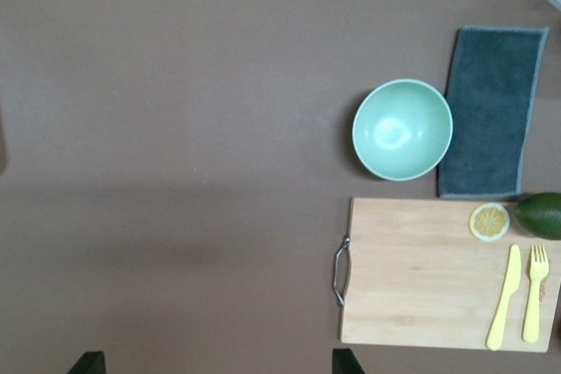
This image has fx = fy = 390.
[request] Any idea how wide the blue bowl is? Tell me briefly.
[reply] About 0.130 m, judging by the image.
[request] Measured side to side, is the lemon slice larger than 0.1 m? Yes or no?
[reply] no
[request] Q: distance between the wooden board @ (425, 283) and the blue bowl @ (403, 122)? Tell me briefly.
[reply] They're about 0.249 m apart.
